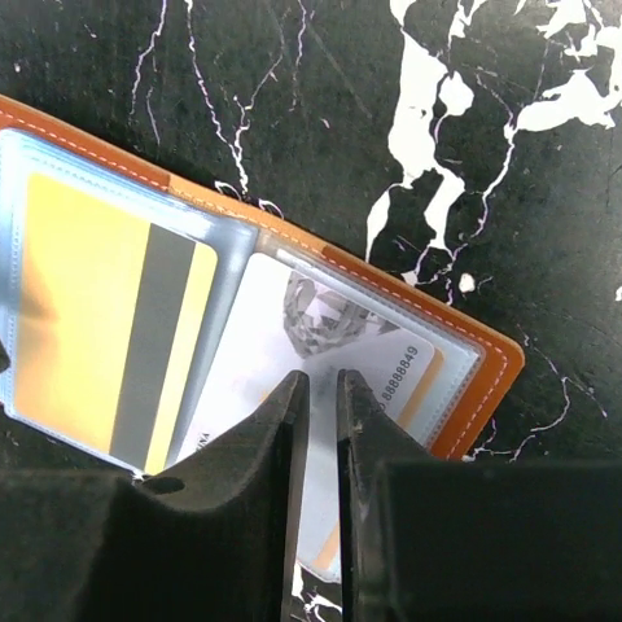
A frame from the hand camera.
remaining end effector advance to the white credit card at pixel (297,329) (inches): 0.4
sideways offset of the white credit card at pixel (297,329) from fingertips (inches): left by 0.2
